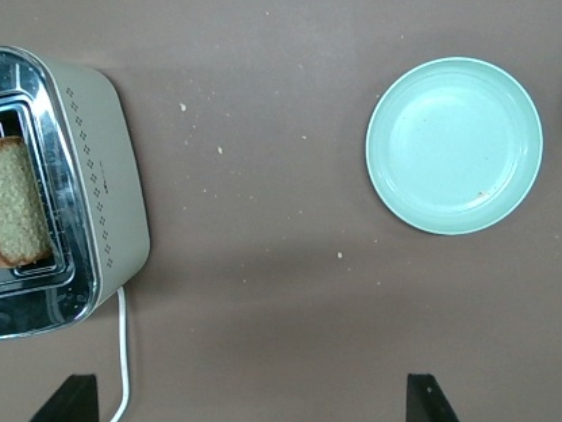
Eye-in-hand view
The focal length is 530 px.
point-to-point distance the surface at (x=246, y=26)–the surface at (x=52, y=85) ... 24.1 centimetres
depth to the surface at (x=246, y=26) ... 59.0 centimetres
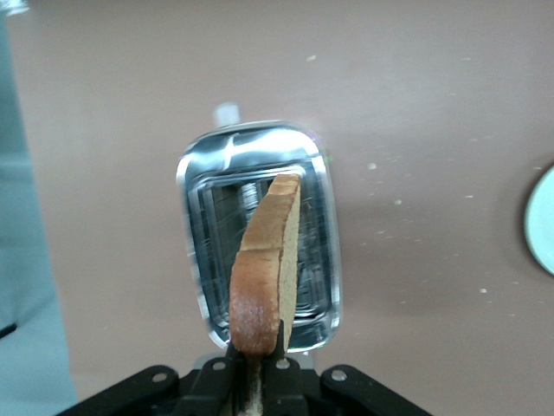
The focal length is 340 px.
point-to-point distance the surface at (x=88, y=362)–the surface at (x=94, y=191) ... 33.3 centimetres
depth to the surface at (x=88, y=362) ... 63.2 centimetres
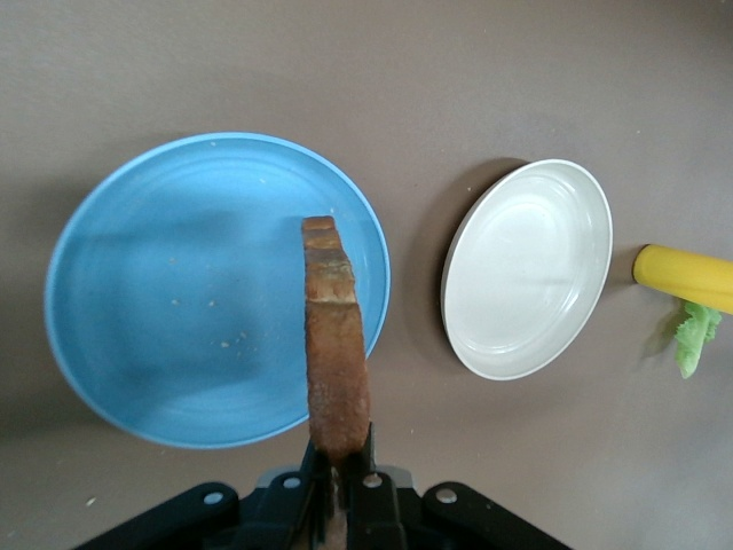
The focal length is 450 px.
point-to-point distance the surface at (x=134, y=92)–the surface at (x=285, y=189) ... 9.5 centimetres
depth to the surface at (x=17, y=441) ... 25.9 centimetres
